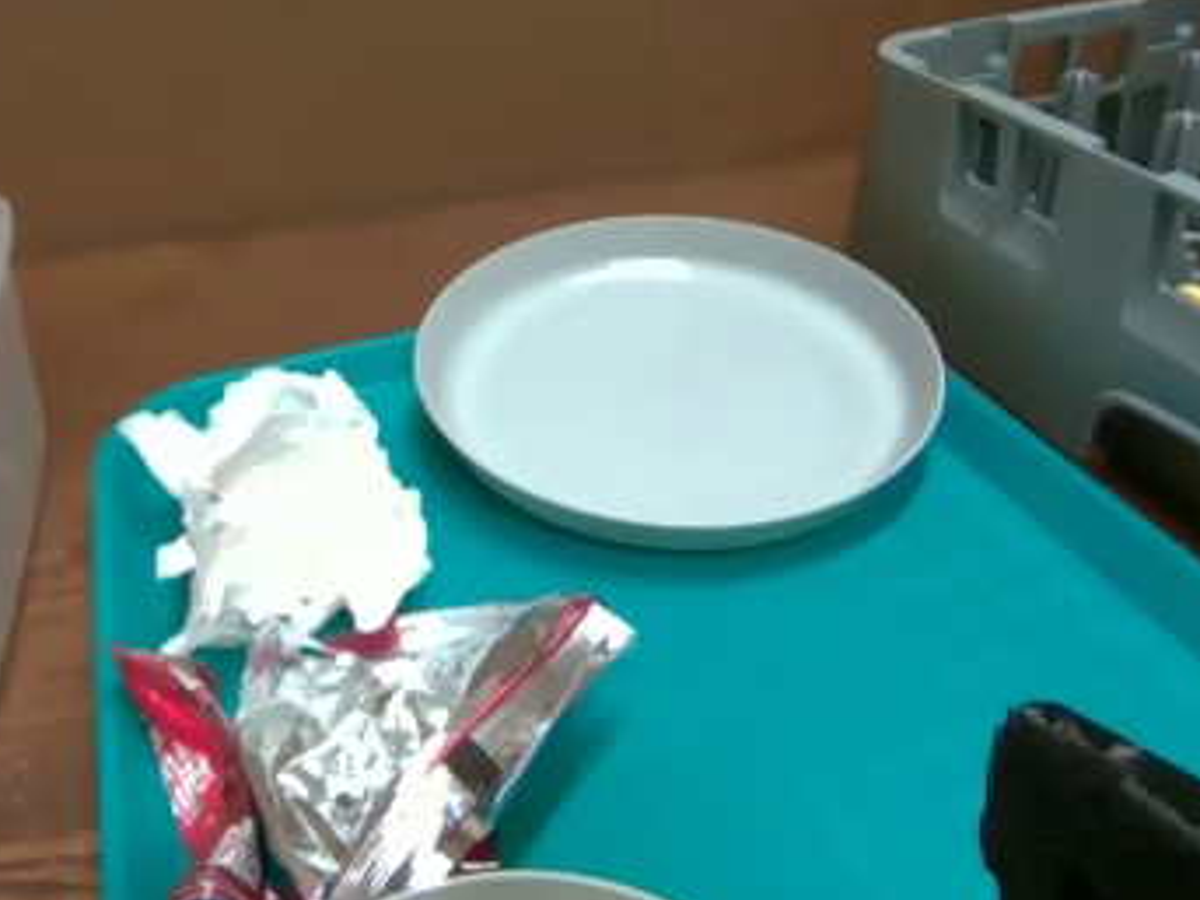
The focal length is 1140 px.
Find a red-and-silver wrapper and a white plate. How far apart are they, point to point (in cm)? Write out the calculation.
Red-and-silver wrapper: pixel (397, 723), depth ≈ 27.4 cm
White plate: pixel (676, 372), depth ≈ 44.8 cm
Gap across the image ≈ 12.9 cm
Depth gap = 44.8 - 27.4 = 17.4 cm
Distance = √(gap across the image² + depth gap²) = √(12.9² + 17.4²) = 21.7 cm
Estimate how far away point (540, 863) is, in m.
0.273
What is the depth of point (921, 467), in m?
0.391
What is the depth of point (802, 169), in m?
0.630
